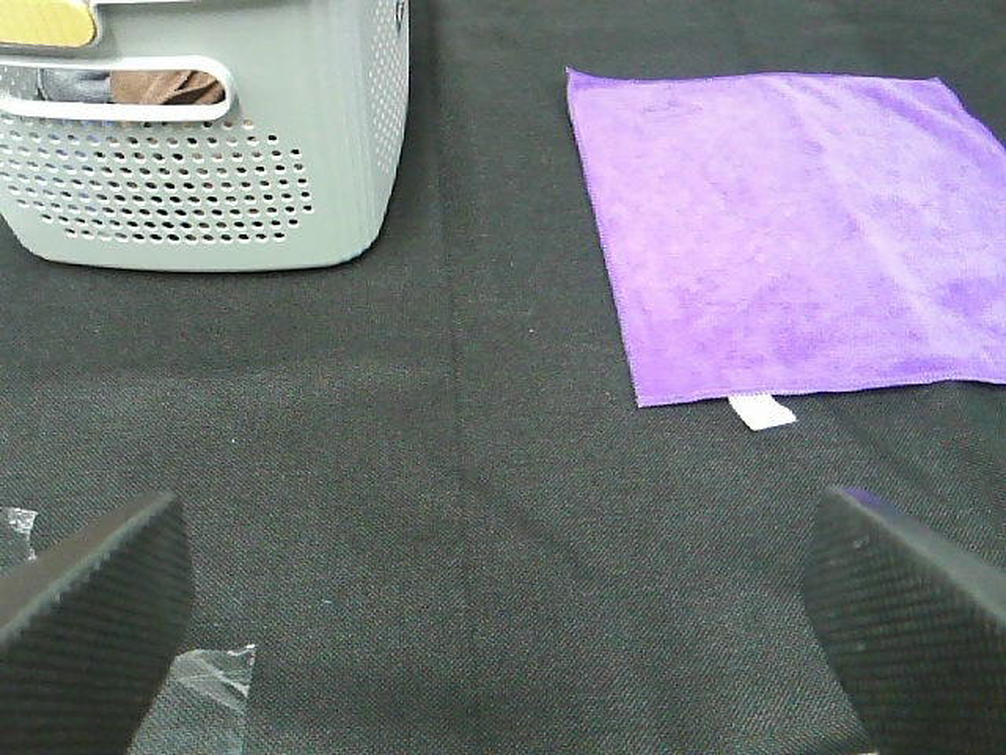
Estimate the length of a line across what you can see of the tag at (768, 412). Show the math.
Actual size: about 3.1 cm
Edge pixels: (736, 412), (793, 412)
Size in pixels = 793 - 736 = 57 px
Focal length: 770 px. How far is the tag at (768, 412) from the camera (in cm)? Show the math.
Depth = focal length * actual size / size in pixels = 770 * 3.1 / 57 = 41.9 cm
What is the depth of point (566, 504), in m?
0.391
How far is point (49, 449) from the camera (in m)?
0.408
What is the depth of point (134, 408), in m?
0.424
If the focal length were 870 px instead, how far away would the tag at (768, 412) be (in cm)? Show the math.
Depth = focal length * actual size / size in pixels = 870 * 3.1 / 57 = 47.3 cm
